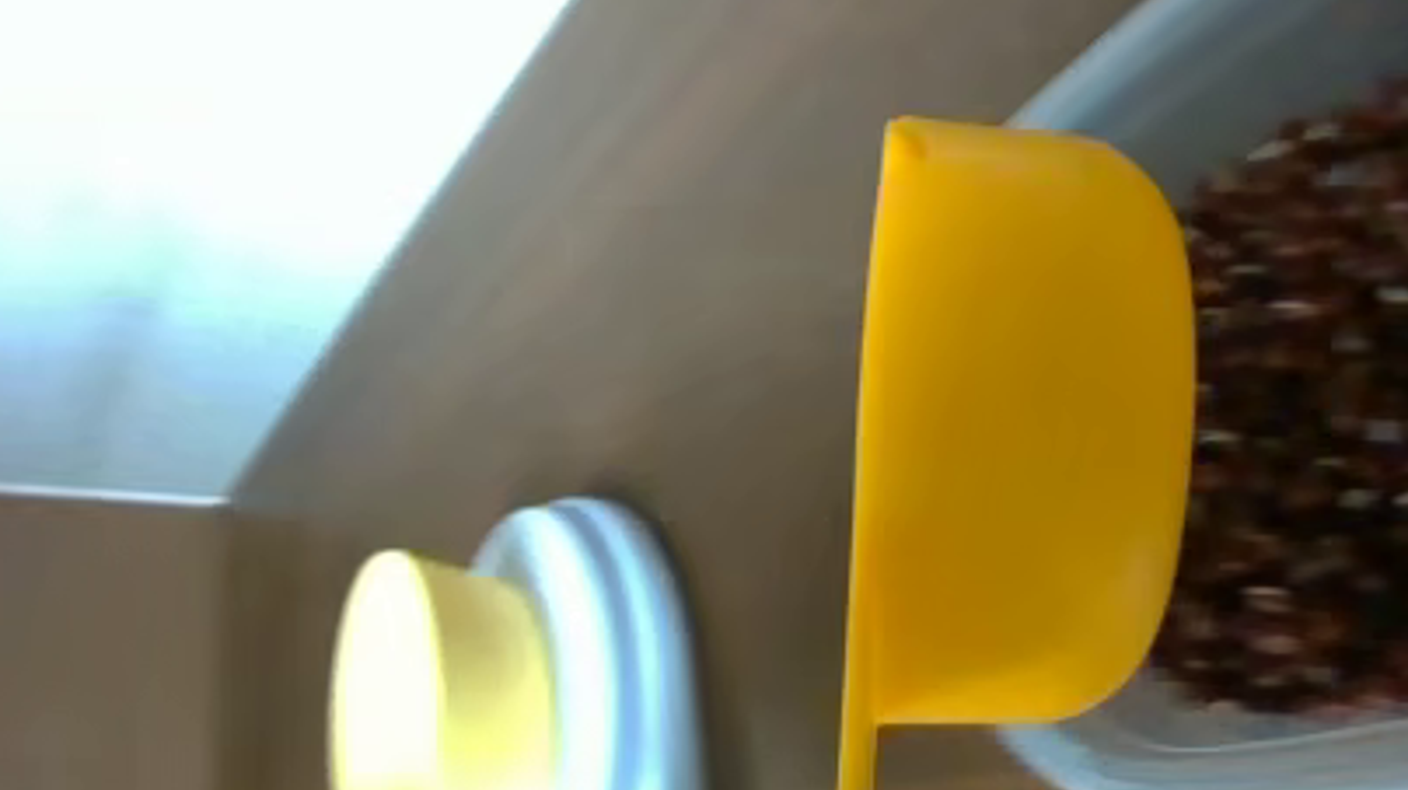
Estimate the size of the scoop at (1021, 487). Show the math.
Actual size ≈ 5.8 cm
Opposite edges: (1008, 720), (1042, 134)
Size in pixels = √((1042 − 1008)² + (720 − 134)²) = 587 px
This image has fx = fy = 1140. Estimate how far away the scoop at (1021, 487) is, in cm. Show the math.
Distance = focal length × actual size ÷ size in pixels = 1140 × 5.8 ÷ 587 = 11.3 cm
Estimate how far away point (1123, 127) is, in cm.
18.1
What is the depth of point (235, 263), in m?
0.73
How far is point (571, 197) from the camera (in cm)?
52.0
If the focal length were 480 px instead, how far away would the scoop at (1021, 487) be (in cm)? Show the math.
Distance = focal length × actual size ÷ size in pixels = 480 × 5.8 ÷ 587 = 4.7 cm
